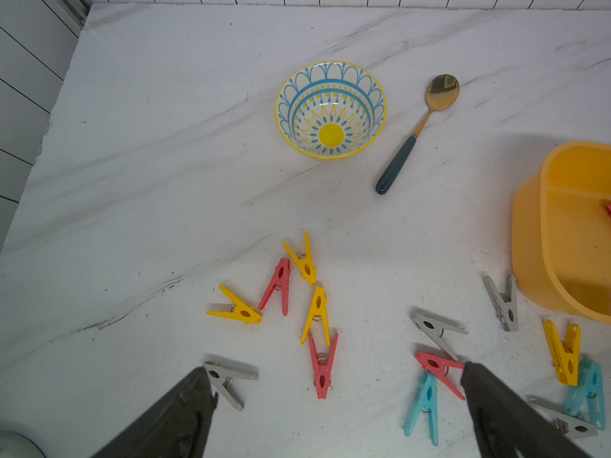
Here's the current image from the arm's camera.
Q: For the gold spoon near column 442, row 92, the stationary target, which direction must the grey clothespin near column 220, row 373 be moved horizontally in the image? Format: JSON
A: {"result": "right"}
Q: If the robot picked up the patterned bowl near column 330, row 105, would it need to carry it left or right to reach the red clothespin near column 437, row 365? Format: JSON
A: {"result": "right"}
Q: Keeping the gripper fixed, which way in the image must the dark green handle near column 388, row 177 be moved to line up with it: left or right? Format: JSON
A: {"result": "left"}
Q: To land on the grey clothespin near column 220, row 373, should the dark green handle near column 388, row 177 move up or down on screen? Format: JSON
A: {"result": "down"}
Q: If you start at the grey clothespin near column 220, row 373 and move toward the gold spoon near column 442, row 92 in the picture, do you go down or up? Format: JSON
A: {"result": "up"}
